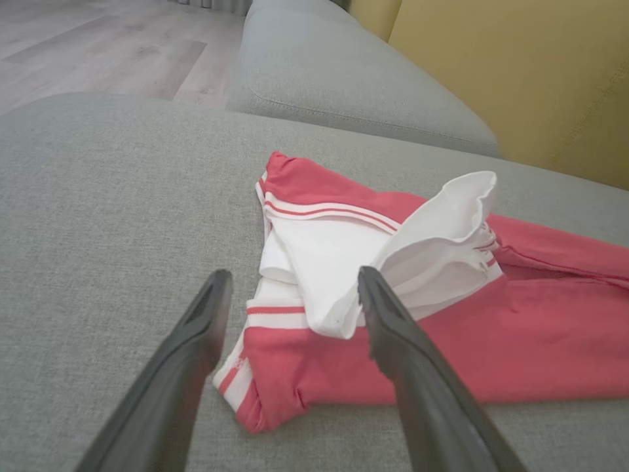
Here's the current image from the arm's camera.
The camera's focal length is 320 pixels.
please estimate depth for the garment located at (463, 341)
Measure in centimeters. The camera is 18.5 centimeters from the garment located at (463, 341).
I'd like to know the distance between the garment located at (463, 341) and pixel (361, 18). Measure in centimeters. approx 204.3 centimeters
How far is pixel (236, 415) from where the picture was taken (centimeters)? Close to 13.4 centimeters.
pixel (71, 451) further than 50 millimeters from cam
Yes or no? Yes.
